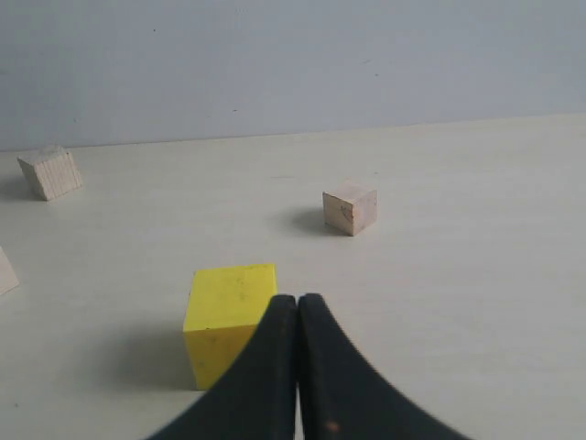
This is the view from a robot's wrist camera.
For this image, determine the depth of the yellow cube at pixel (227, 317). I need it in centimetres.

29.5 cm

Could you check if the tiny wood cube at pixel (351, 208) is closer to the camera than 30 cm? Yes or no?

no

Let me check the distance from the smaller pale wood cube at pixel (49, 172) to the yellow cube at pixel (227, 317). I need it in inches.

15.5 in

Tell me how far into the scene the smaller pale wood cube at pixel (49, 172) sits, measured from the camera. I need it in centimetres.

56.8 cm

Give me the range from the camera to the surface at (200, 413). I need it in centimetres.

6.6 cm

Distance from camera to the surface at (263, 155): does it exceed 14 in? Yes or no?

yes

